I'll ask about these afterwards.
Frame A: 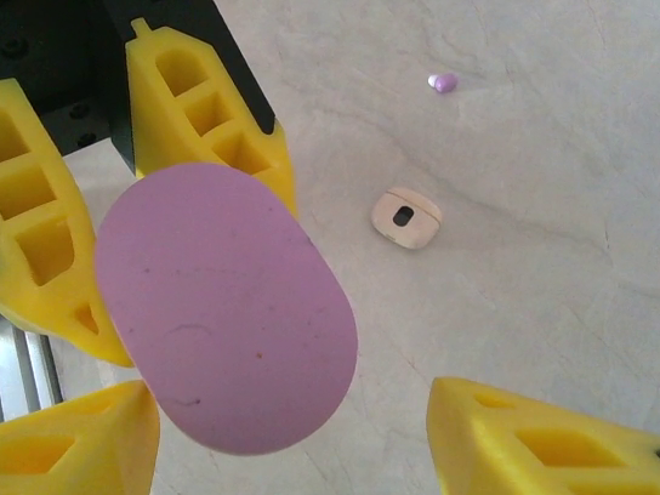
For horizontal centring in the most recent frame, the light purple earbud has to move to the left.
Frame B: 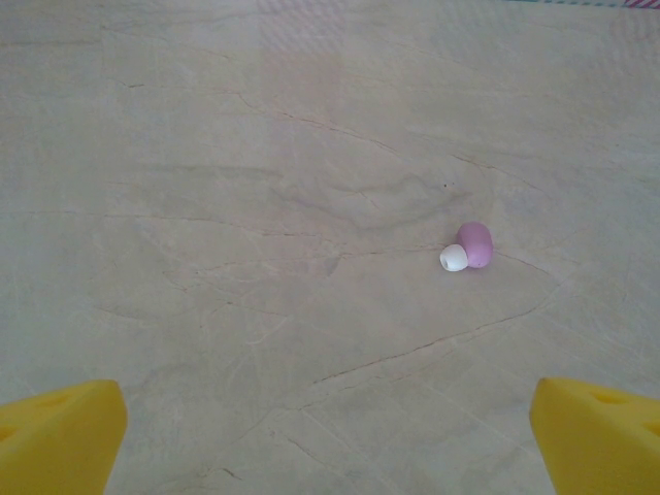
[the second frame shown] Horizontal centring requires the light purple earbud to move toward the left.
